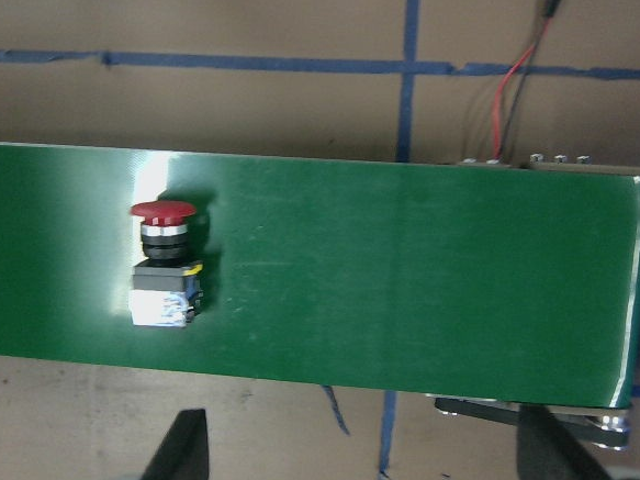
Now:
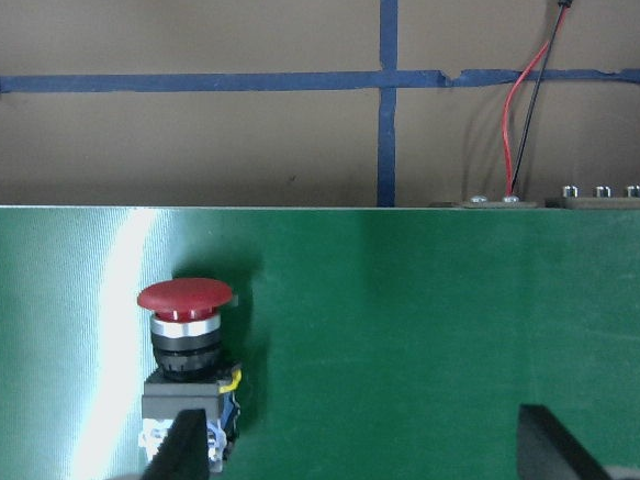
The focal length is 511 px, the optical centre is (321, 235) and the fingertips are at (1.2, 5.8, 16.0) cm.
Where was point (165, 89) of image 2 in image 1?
[236, 67]
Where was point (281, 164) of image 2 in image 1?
[323, 129]
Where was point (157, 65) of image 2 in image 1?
[231, 48]
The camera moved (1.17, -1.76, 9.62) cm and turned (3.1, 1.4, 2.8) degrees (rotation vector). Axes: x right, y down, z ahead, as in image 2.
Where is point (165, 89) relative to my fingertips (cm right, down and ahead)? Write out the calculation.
In image 1: (236, 67)
Lens distortion: small
Without the rotation = (236, 67) rotated by (-3.1, -1.4, -2.8) degrees = (217, 101)
Shift in x = 217 − 165 = 52 px
Pixels from centre = 217 − 321 = -104 px
Depth = (focal length × move right − pixels from centre × move ahead) / shift = (511 × 1.17 − (-104) × 9.62) / 52 = (597.87 − (-1000.48)) / 52 = 1598.35 / 52 = 30.7 cm
Right of the camera = (x − centre x) × depth / focal length = (165 − 321) × 30.7 / 511 = -9.4 cm
Down from the camera = (y − centre y) × depth / focal length = (89 − 235) × 30.7 / 511 = -8.8 cm
From the fingertips = (right, down, depth) − fingertips = (-9.4, -8.8, 30.7) − (1.2, 5.8, 16.0) = (-10.6, -14.6, 14.7) cm
Is that point where the fingertips would close? no
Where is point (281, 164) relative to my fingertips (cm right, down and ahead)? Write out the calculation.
In image 1: (323, 129)
Lens distortion: small
Without the rotation = (323, 129) rotated by (-3.1, -1.4, -2.8) degrees = (306, 158)
Shift in x = 306 − 281 = 25 px
Pixels from centre = 306 − 321 = -15 px
Depth = (focal length × move right − pixels from centre × move ahead) / shift = (511 × 1.17 − (-15) × 9.62) / 25 = (597.87 − (-144.3)) / 25 = 742.17 / 25 = 29.7 cm
Right of the camera = (x − centre x) × depth / focal length = (281 − 321) × 29.7 / 511 = -2.3 cm
Down from the camera = (y − centre y) × depth / focal length = (164 − 235) × 29.7 / 511 = -4.1 cm
From the fingertips = (right, down, depth) − fingertips = (-2.3, -4.1, 29.7) − (1.2, 5.8, 16.0) = (-3.5, -9.9, 13.7) cm
Is that point where the fingertips would close? no
